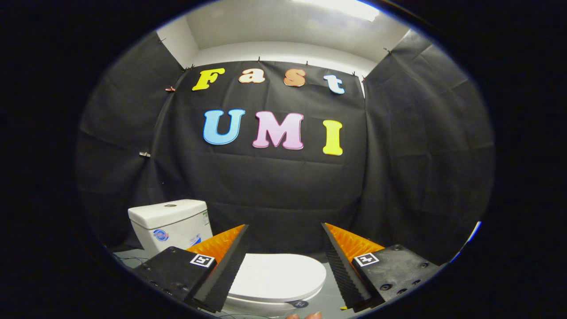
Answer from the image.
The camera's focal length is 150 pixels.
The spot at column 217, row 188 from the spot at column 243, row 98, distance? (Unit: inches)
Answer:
About 32.6 in
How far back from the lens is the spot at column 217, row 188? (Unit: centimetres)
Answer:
About 91.2 cm
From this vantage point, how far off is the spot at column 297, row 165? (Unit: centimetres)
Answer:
About 101.5 cm
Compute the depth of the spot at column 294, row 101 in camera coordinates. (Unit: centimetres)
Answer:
About 109.0 cm
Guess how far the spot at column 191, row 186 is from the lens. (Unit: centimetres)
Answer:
About 87.7 cm
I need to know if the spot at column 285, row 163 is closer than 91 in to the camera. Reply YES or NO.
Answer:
YES
